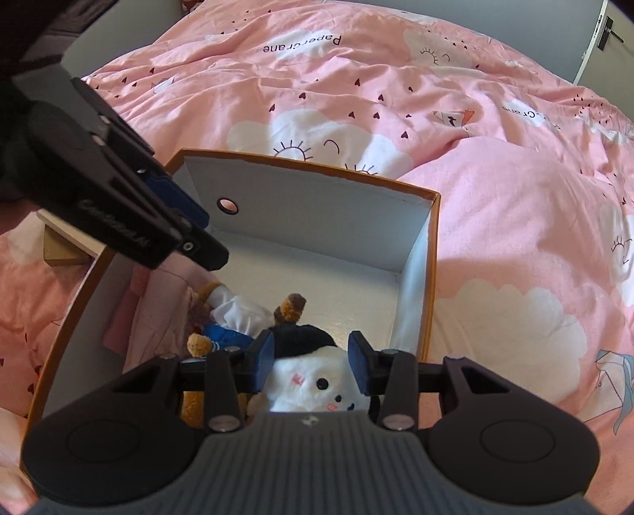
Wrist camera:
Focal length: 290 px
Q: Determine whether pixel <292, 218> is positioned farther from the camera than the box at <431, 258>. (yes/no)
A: yes
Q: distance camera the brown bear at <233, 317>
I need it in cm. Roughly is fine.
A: The camera is 19 centimetres from the brown bear at <233, 317>.
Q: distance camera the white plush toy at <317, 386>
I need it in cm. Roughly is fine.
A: Approximately 17 centimetres.
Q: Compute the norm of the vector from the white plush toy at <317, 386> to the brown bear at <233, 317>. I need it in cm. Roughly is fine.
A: Estimated: 7 centimetres.
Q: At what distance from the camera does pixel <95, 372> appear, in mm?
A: Its depth is about 171 millimetres.
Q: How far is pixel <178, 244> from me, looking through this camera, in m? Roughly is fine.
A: 0.12 metres from the camera.
